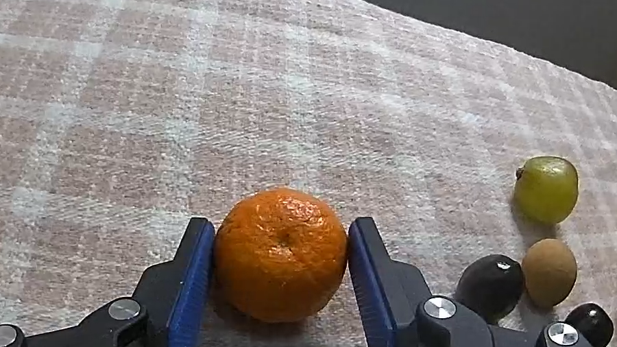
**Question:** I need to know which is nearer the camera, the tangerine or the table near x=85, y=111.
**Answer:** the tangerine

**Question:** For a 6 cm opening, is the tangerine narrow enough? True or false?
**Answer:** true

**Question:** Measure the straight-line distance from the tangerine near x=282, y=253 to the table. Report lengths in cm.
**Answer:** around 9.5 cm

